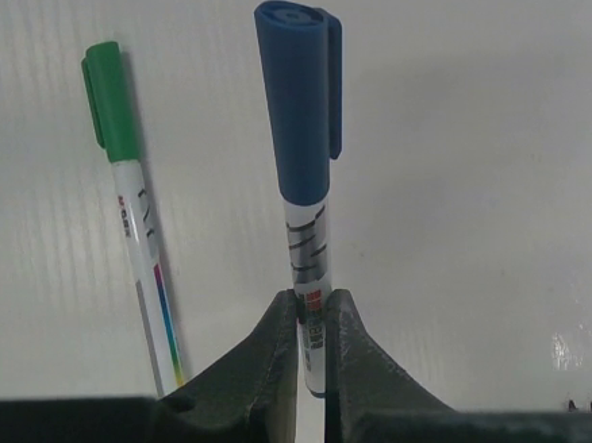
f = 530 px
Operator: Is the green cap near [102, 65] closer to the image's left edge than to its right edge?
Robot: Yes
Operator: From the camera's viewpoint, should the blue cap near [298, 35] be moved right or left to close the sideways gap to the green cap near [102, 65]?
Robot: Left
Operator: Would the lens need a shorter focus distance for the green cap near [102, 65] than for the blue cap near [298, 35]?
Robot: No
